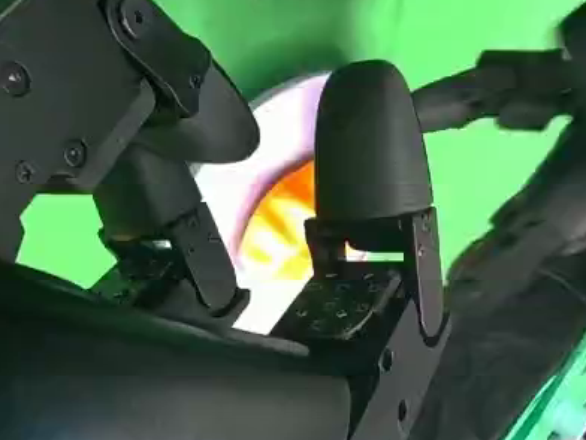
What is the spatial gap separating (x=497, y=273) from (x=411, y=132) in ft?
0.425

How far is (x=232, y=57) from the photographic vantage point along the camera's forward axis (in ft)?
0.930

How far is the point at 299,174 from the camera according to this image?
0.339 m

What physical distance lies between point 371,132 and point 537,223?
12.9 cm

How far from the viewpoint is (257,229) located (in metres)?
0.342

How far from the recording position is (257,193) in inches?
13.05

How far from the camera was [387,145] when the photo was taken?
129 millimetres

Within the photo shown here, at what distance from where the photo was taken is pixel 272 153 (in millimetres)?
318

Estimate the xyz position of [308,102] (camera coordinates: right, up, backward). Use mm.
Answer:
(9, 62, -312)

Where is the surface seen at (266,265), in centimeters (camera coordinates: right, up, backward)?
(-1.5, -2.8, -35.9)

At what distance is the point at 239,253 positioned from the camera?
1.135 ft

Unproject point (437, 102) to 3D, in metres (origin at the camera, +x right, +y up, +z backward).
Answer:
(0.064, 0.052, -0.254)

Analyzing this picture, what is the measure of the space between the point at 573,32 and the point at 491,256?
3.68 inches

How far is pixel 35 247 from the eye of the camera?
0.265 meters

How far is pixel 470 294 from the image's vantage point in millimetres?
242
